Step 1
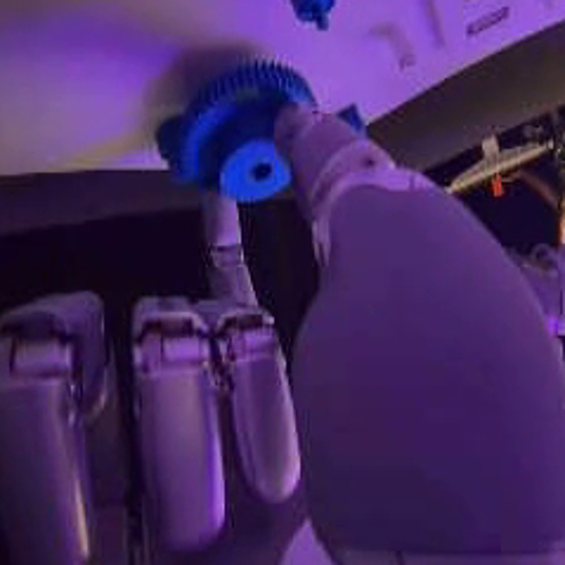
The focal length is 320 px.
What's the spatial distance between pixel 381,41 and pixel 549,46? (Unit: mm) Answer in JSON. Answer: {"value_mm": 188}
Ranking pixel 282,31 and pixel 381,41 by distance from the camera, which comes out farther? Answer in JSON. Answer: {"value": "pixel 381,41"}
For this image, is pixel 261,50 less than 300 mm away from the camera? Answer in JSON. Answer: {"value": true}
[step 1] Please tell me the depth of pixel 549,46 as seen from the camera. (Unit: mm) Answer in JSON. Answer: {"value_mm": 179}
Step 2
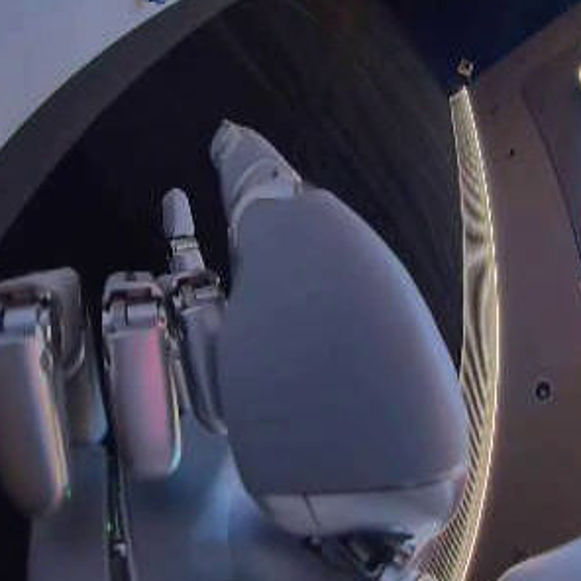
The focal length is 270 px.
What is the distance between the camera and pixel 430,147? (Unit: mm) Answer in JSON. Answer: {"value_mm": 1567}
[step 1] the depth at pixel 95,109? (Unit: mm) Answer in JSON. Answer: {"value_mm": 113}
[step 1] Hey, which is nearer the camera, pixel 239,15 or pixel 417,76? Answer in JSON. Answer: {"value": "pixel 239,15"}
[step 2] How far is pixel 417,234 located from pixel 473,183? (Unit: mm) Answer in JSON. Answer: {"value_mm": 934}
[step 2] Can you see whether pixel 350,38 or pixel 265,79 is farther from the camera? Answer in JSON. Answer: {"value": "pixel 350,38"}
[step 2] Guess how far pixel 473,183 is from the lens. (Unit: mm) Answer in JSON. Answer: {"value_mm": 1688}
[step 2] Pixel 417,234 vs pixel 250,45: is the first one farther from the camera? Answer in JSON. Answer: {"value": true}
